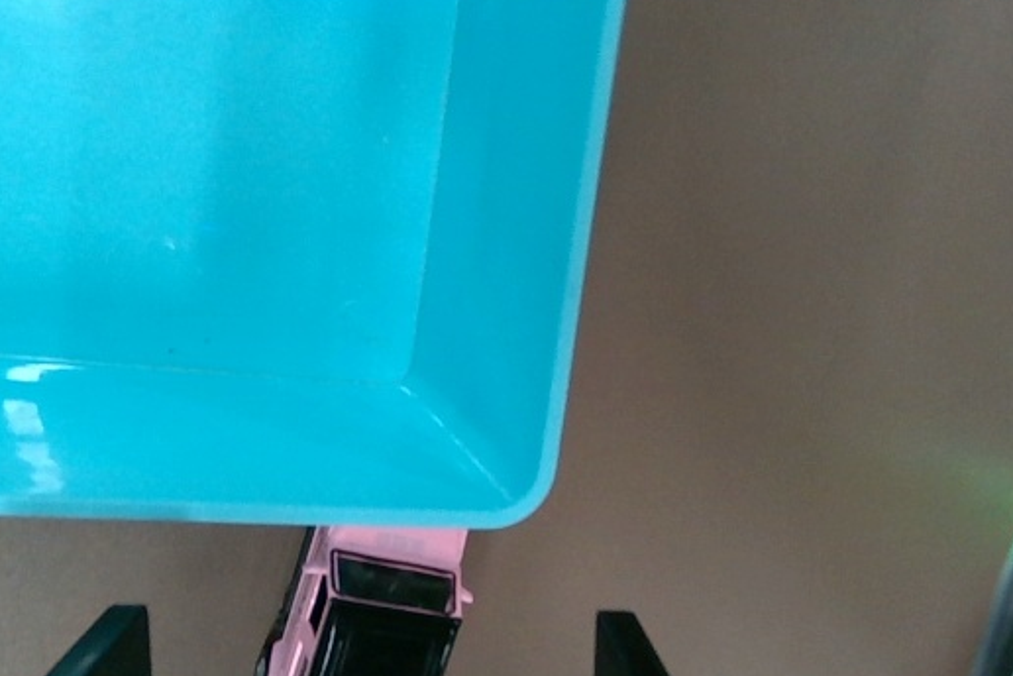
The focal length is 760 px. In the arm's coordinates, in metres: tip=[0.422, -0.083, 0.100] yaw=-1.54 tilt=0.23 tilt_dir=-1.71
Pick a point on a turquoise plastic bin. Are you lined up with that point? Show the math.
Turquoise plastic bin: pixel (199, 175)
Spot straight below the gripper: (326, 479)
Offset right in the picture: about -0.037 m
Offset up in the picture: about 0.102 m
Picture right, in the arm's axes = (cos(yaw), sin(yaw)) = (cos(-1.54), sin(-1.54)) = (0.031, -1.000)
Picture up, in the arm's axes = (-sin(yaw), cos(yaw)) = (1.000, 0.031)
Move = offset right * picture right + offset up * picture up = -0.037 * (0.031, -1.000) + 0.102 * (1.000, 0.031) = (0.101, 0.040) m
New position = tip + move = (0.422, -0.083) + (0.101, 0.040) = (0.523, -0.043) m
Distance to move = sqrt(0.101^2 + 0.040^2) = 0.109 m
Lined up (within 0.02 m)? 0.109 >= 0.02, so no
